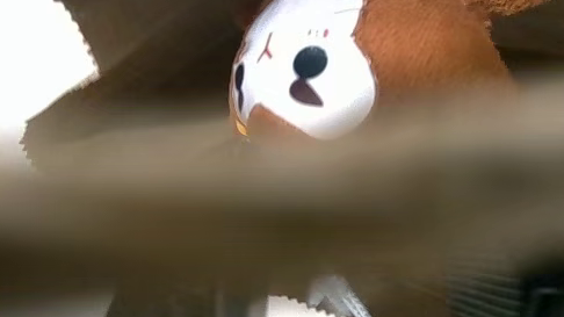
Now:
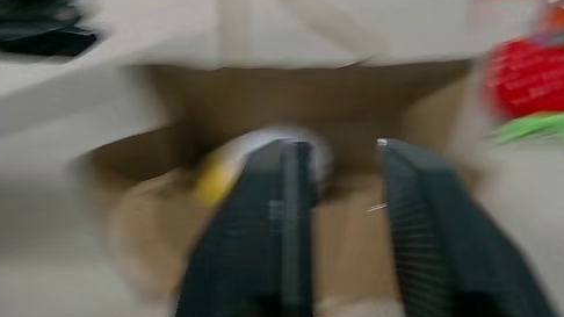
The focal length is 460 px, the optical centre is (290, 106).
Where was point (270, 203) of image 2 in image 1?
on the gripper
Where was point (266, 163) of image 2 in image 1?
on the gripper
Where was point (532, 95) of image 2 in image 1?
out of view
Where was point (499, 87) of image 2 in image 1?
out of view
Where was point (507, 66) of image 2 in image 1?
out of view
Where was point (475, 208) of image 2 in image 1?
on the gripper
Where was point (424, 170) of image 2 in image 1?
on the gripper
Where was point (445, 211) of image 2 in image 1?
on the gripper
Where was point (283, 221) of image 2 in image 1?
on the gripper
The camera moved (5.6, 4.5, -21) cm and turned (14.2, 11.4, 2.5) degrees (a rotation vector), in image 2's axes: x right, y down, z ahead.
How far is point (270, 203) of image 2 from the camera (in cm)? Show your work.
Same point in image 1: it moves with the camera, so can't triangulate
Estimated depth ≈ 6.9 cm
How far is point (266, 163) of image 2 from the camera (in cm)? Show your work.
Same point in image 1: it moves with the camera, so can't triangulate
Estimated depth ≈ 8.0 cm
